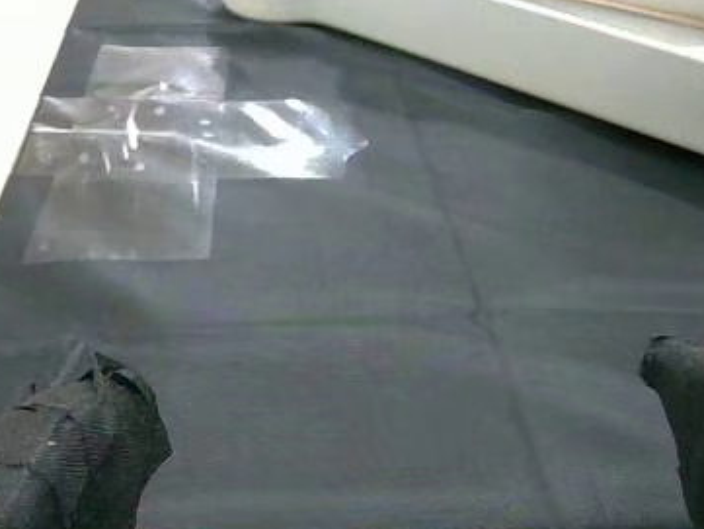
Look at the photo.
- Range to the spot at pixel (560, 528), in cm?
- 18.1 cm.
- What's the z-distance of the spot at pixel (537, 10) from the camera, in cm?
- 28.9 cm.
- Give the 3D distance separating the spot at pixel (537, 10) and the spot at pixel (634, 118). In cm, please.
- 5.1 cm.
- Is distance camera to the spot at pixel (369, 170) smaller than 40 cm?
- Yes.
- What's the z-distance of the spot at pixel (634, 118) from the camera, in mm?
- 284 mm.
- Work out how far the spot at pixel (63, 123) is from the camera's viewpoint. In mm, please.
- 261 mm.
